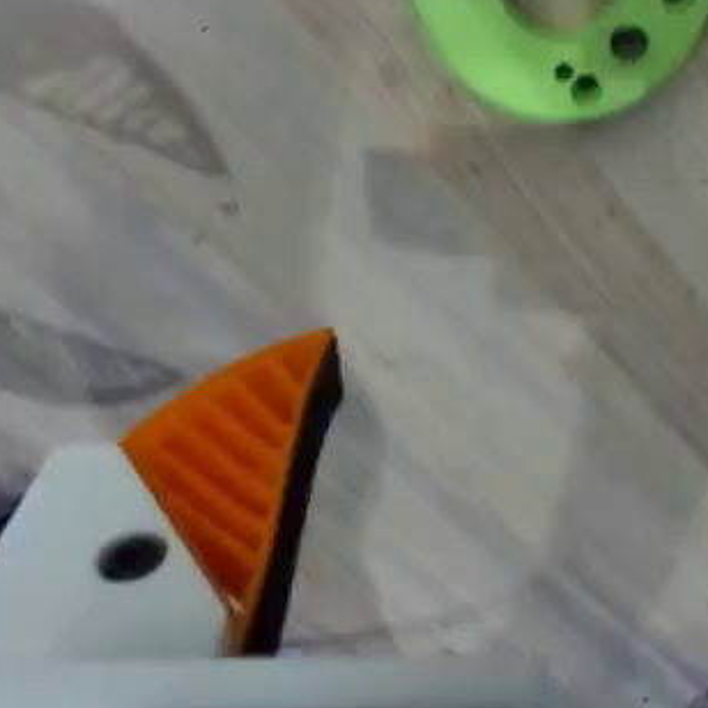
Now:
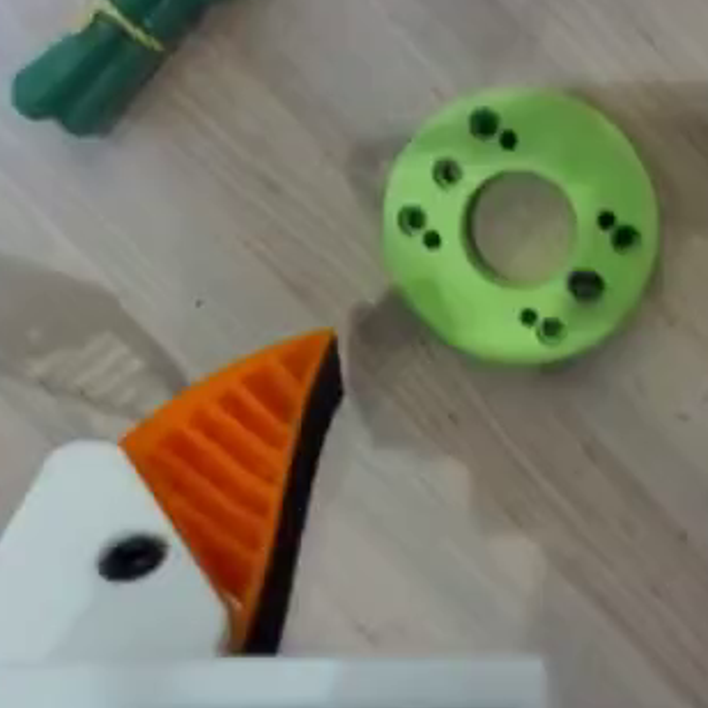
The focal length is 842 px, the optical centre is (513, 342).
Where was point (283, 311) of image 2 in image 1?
[298, 43]
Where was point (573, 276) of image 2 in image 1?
[616, 34]
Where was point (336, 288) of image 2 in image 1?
[353, 21]
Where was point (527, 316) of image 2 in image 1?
[562, 70]
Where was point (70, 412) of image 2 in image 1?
[76, 136]
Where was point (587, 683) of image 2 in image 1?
[586, 415]
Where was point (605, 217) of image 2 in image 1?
out of view
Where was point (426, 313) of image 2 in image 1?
[452, 59]
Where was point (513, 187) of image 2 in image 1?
out of view
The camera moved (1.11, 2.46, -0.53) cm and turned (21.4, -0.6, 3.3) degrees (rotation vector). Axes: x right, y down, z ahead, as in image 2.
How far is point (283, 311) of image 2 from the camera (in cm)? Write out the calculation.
In image 1: (298, 43)
Lens distortion: small
Without the rotation = (298, 43) rotated by (-21.4, 0.6, -3.3) degrees = (312, 381)
Disparity in y = 381 - 311 = 70 px
Pixels from centre = 381 - 342 = 39 px
Depth = (focal length * move down - pixels from centre * move ahead) / disparity = (842 * 2.46 - 39 * (-0.53)) / 70 = (2071.32 - (-20.67)) / 70 = 2091.99 / 70 = 29.9 cm
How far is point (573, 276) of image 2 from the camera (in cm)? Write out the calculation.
In image 1: (616, 34)
Lens distortion: small
Without the rotation = (616, 34) rotated by (-21.4, 0.6, -3.3) degrees = (610, 356)
Disparity in y = 356 - 276 = 80 px
Pixels from centre = 356 - 342 = 14 px
Depth = (focal length * move down - pixels from centre * move ahead) / disparity = (842 * 2.46 - 14 * (-0.53)) / 80 = (2071.32 - (-7.42)) / 80 = 2078.74 / 80 = 26.0 cm
